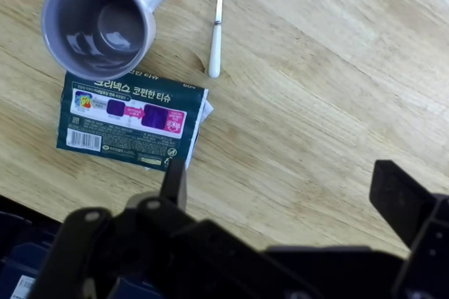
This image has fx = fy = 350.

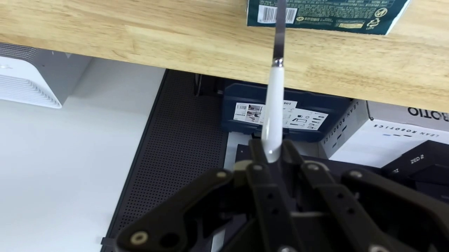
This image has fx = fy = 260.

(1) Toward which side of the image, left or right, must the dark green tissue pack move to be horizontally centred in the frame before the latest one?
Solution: right
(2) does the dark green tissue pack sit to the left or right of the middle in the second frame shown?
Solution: right
